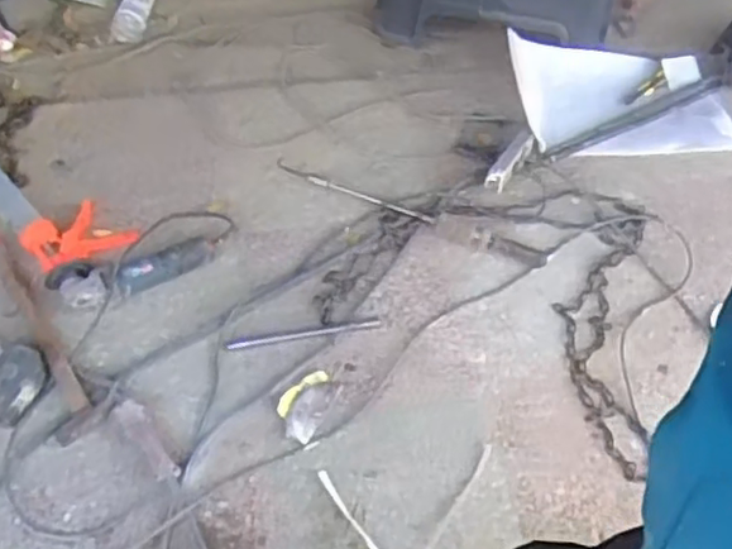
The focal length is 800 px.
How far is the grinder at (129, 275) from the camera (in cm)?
146.2
